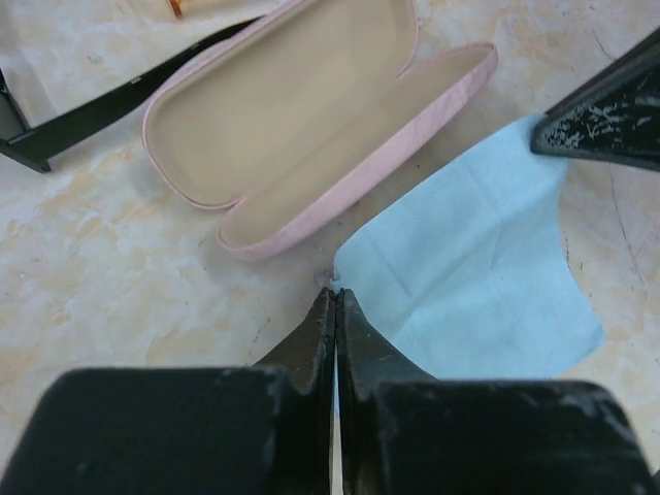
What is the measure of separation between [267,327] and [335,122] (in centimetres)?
11.5

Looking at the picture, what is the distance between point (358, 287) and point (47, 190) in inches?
6.54

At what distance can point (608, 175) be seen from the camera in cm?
22.9

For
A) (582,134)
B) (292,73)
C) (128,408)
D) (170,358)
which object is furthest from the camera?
(292,73)

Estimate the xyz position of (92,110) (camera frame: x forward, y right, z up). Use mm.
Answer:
(177, -108, 61)

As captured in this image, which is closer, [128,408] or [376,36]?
[128,408]

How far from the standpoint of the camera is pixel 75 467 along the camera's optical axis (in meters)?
0.030

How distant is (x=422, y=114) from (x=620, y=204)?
0.462 feet

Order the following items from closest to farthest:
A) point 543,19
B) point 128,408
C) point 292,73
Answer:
point 128,408
point 292,73
point 543,19

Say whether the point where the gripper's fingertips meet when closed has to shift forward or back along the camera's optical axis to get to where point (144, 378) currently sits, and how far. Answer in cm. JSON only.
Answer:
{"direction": "back", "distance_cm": 11.5}

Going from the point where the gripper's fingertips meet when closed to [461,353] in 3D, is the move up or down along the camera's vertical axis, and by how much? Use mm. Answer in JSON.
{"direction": "down", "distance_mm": 31}

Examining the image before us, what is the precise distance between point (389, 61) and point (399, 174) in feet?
0.226

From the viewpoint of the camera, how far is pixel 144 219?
200 millimetres

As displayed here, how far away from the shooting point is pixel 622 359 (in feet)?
0.656

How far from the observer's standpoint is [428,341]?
0.189 metres

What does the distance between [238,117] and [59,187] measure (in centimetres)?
9.8

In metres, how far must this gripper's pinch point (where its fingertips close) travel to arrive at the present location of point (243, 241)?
0.064

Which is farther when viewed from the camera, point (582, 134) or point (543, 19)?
point (543, 19)

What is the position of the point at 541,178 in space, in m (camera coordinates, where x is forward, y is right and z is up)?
(0.167, 0.086, 0.029)

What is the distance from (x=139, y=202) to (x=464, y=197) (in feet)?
0.510

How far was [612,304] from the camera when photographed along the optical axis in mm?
208

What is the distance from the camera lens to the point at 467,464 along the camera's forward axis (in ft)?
0.096

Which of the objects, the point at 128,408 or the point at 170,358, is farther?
the point at 170,358

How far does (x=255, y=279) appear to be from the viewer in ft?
0.642

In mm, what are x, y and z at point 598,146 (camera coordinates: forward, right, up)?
(152, 100, 39)

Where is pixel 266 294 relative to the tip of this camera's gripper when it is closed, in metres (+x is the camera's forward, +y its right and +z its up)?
(0.045, -0.034, -0.003)

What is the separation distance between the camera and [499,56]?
0.809 ft
